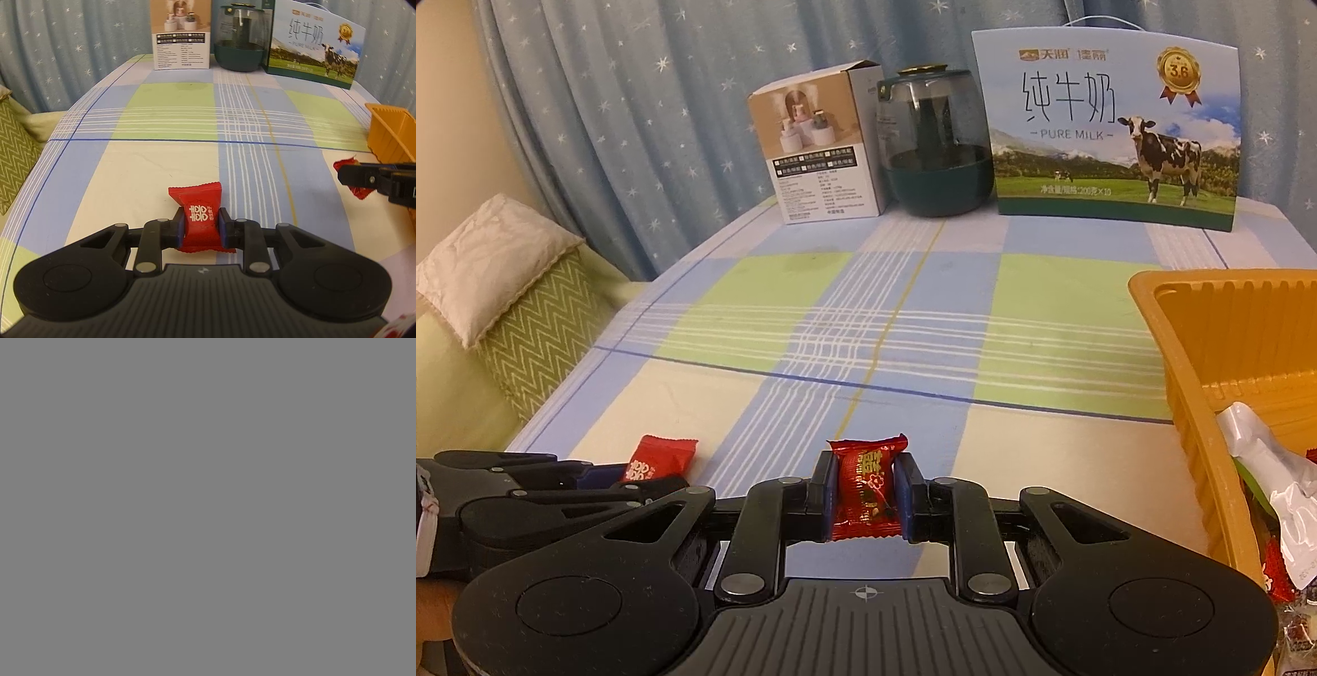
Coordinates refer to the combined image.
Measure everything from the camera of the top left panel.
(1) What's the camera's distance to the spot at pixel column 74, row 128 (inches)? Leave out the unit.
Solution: 10.5
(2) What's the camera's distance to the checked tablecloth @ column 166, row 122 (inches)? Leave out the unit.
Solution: 10.8
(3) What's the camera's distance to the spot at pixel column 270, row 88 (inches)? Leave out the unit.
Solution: 14.4
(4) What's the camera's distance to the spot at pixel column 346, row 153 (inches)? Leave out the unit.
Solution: 9.4
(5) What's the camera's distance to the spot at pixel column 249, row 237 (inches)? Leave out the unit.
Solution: 3.3
